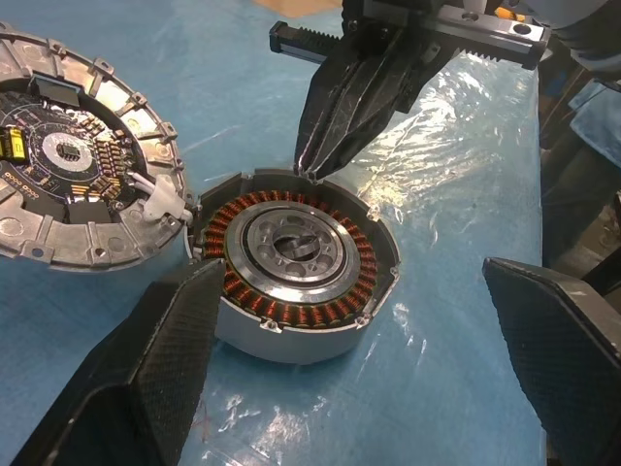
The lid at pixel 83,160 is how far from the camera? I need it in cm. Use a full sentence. Measured from the camera, the lid at pixel 83,160 is 13.6 cm away.
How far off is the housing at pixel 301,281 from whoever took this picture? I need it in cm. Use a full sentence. The housing at pixel 301,281 sits 15.6 cm from the camera.
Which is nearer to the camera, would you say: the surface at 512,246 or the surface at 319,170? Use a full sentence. Out of the surface at 512,246 and the surface at 319,170, closest to the camera is the surface at 319,170.
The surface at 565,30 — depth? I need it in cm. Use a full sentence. Measured from the camera, the surface at 565,30 is 24.3 cm away.
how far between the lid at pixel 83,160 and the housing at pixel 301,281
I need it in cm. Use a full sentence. Measured point to point, the lid at pixel 83,160 and the housing at pixel 301,281 are 9.3 cm apart.
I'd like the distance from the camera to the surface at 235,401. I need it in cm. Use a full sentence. From the viewpoint of this photo, the surface at 235,401 is 13.8 cm away.
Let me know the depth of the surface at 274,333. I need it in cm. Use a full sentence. The surface at 274,333 is at a depth of 13.8 cm.
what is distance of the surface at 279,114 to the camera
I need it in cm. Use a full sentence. The depth at the surface at 279,114 is 30.7 cm.
